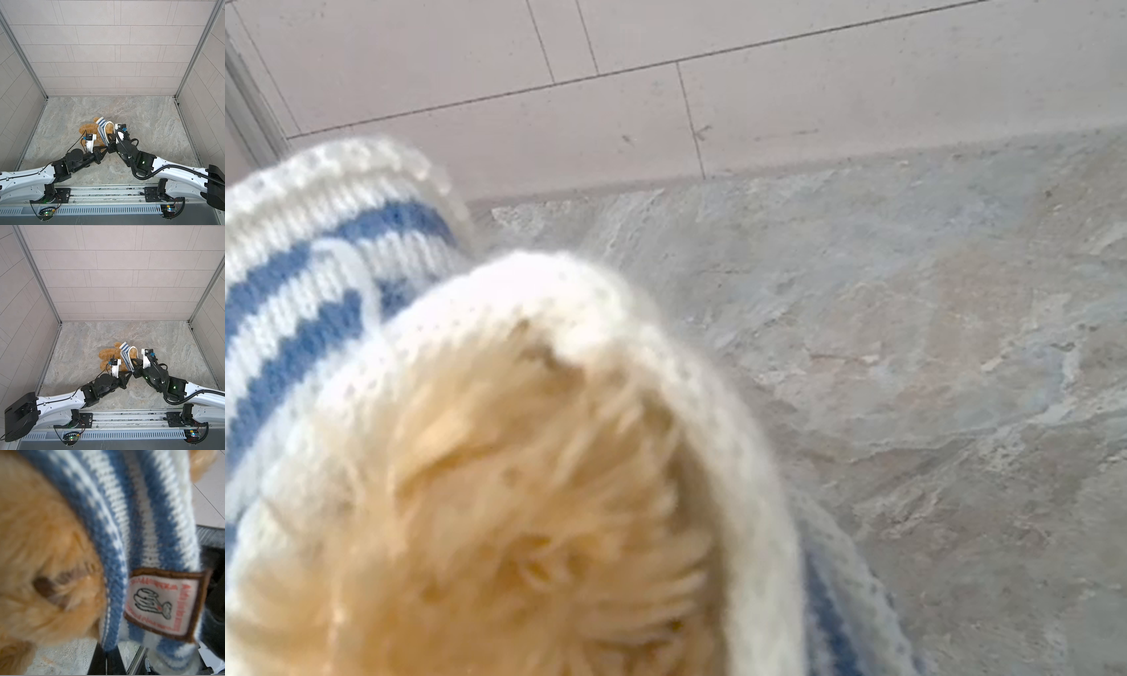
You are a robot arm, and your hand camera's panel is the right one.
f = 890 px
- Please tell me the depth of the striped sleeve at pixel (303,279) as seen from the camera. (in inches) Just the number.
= 4
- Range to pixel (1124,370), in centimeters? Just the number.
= 45
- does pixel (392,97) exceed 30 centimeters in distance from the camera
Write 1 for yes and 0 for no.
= 1
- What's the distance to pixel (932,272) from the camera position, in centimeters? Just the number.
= 53
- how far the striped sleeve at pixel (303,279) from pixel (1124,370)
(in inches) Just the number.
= 17
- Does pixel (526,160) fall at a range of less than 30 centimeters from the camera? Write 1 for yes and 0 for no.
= 0
